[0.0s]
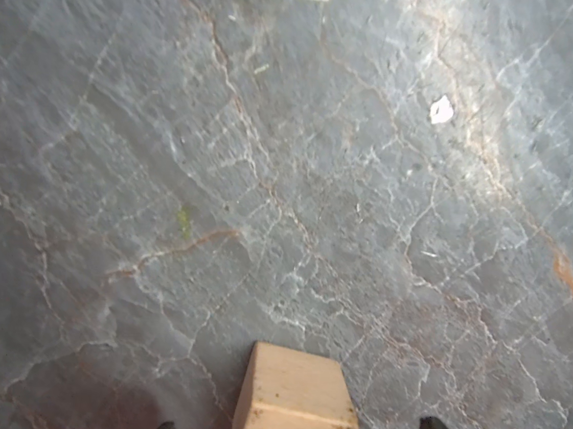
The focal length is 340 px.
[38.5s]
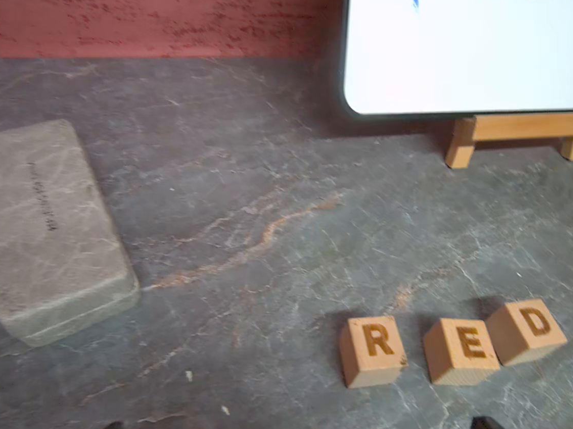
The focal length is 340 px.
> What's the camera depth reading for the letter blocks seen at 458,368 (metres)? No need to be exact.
0.19 m.
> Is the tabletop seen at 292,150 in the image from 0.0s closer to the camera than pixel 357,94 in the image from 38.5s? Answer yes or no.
Yes.
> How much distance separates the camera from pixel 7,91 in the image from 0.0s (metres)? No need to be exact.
0.10 m.
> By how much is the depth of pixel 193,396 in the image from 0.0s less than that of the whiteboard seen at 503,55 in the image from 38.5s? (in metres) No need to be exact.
0.20 m.
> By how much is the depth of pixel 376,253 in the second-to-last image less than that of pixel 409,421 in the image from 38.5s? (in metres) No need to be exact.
0.08 m.
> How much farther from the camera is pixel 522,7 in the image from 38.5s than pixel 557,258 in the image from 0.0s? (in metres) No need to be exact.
0.19 m.
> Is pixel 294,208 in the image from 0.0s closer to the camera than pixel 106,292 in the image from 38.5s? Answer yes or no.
Yes.
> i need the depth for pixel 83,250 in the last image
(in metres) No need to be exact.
0.21 m.
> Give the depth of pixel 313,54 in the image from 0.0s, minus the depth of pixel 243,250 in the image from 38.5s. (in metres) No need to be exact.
-0.16 m.
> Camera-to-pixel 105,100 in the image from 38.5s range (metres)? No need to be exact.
0.37 m.
